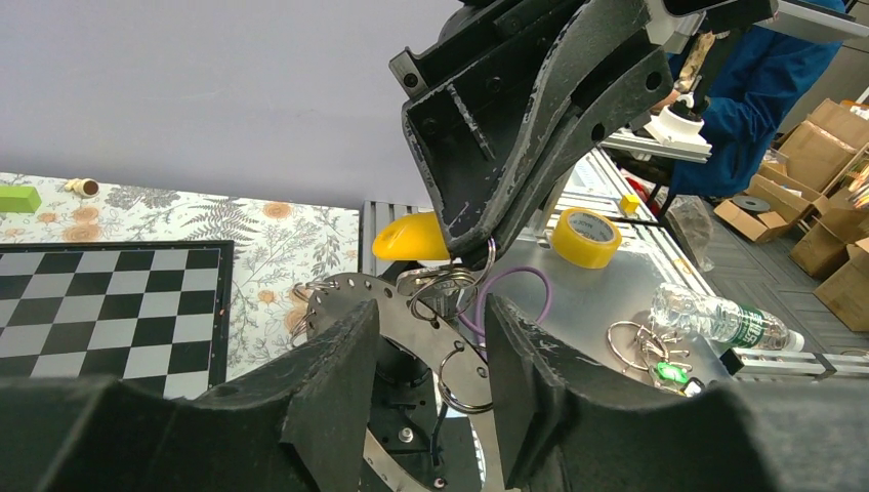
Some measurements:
How far should the end effector advance along its axis to be level with the yellow-tagged key, in m? Reply in plain English. Still 0.021 m.
Tell me the sideways offset of the yellow-tagged key relative to the end effector. Measure in m. Reply in plain English. It comes to 0.007 m left.
